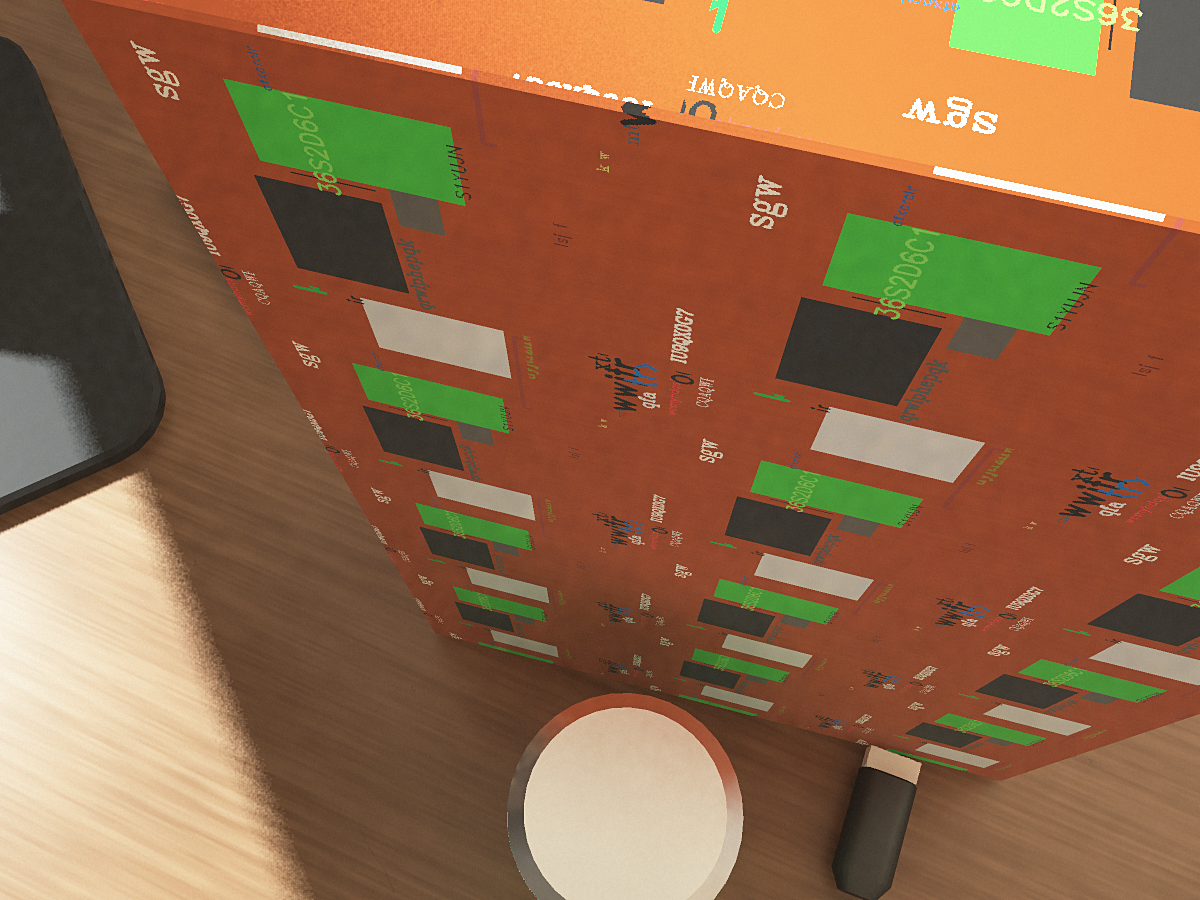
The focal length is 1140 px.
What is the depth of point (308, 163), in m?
0.141
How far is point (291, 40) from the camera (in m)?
0.120
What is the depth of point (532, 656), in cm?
39.4
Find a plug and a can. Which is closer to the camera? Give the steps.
Plug: at (875, 824), depth ≈ 36.5 cm
Can: at (624, 804), depth ≈ 25.2 cm
Depths: 25.2 < 36.5
Closer: can
